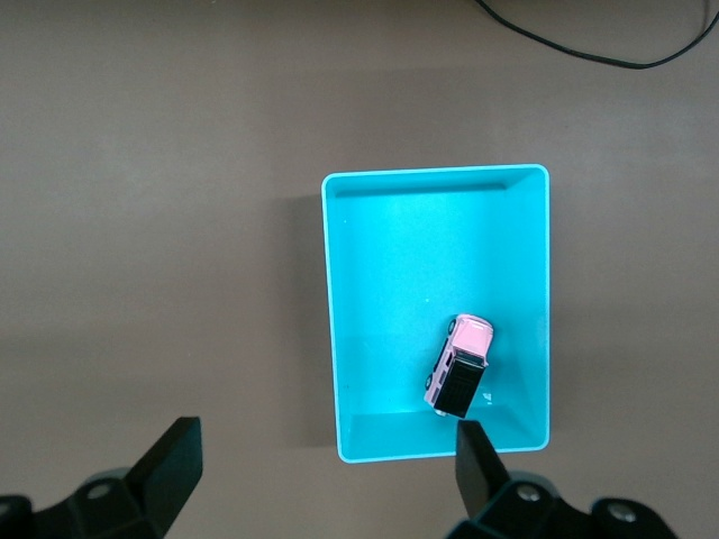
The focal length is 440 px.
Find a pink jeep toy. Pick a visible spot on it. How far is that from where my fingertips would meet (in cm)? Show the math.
Where the fingertips would meet: at (333, 429), depth ≈ 16.4 cm
Pink jeep toy: at (453, 382), depth ≈ 51.4 cm
Forward = object depth - fingertip depth = 51.4 - 16.4 = 35.0 cm
Right of the fingertips ≈ 11.8 cm
Down from the fingertips ≈ 7.2 cm
Total distance = sqrt(forward^2 + right^2 + down^2) = sqrt(35.0^2 + 11.8^2 + 7.2^2) = 37.6 cm
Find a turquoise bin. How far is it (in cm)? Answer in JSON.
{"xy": [428, 246], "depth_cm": 55.3}
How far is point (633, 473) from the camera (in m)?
0.583
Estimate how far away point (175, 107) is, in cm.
52.9
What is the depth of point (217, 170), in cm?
53.7
